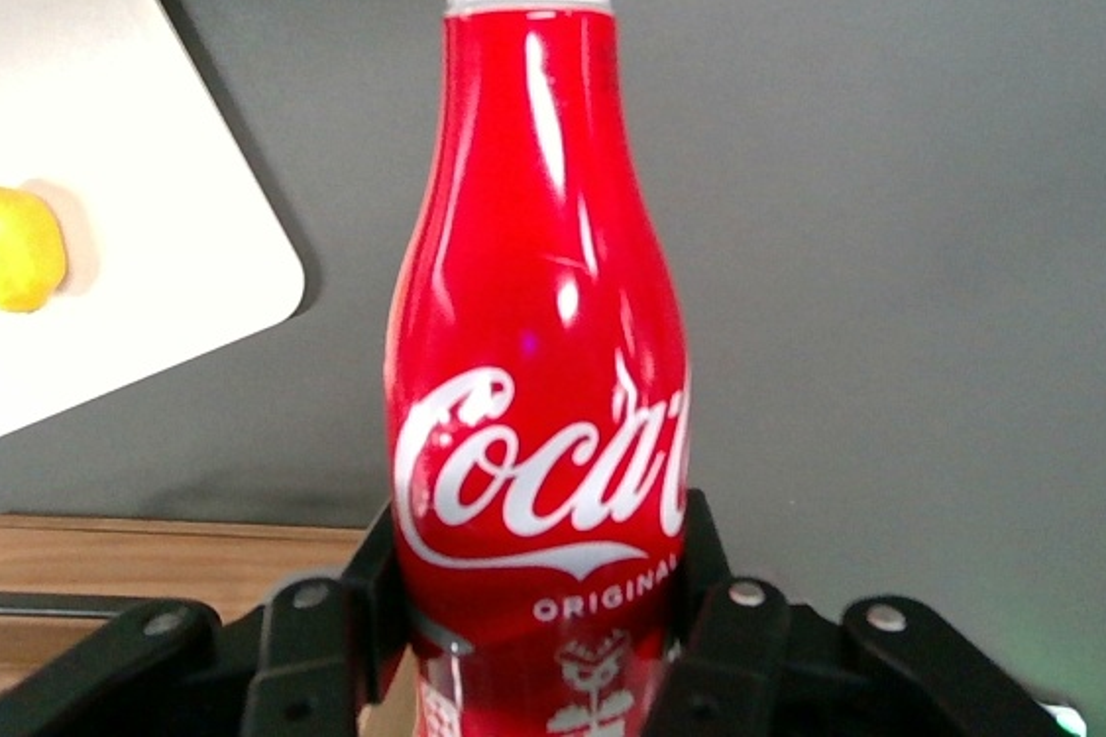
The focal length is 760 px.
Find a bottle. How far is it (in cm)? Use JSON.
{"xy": [541, 378], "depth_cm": 10.5}
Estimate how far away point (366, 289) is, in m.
0.517
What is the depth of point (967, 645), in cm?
9.4
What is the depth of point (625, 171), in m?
0.114
